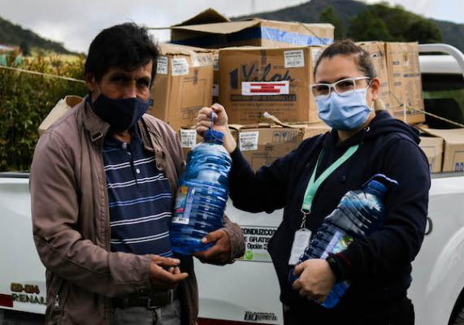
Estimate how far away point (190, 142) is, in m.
3.46
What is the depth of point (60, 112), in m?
3.69
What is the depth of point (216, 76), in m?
3.83
